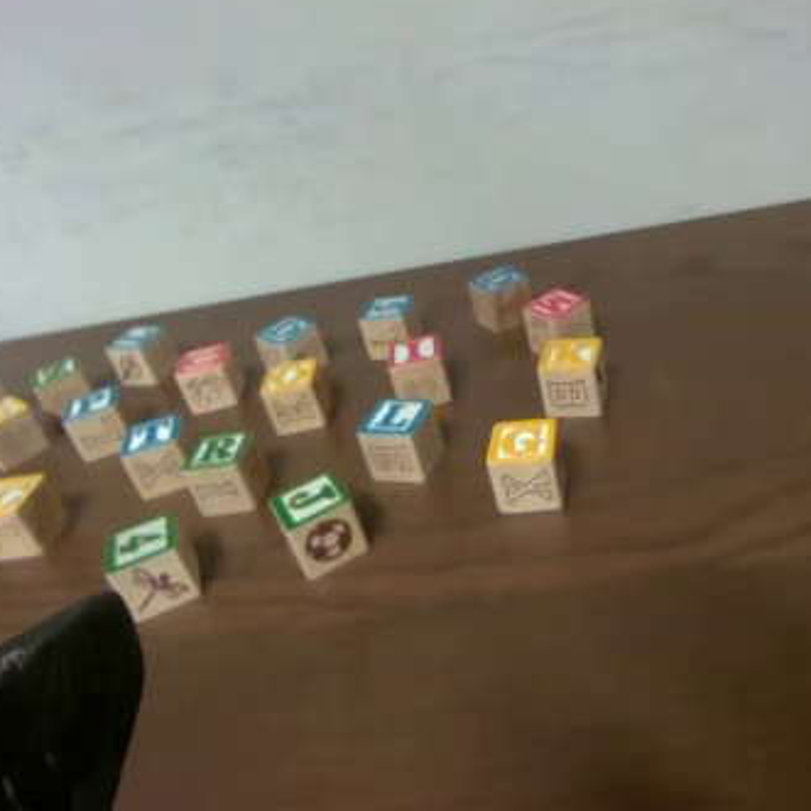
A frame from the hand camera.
Is the cube seen at (317,515)'s width under 13 mm? (yes/no)
=> No.
Where along the depth axis is the cube seen at (317,515), counting from the camera, in mm? A rough figure will do.
=> About 341 mm.
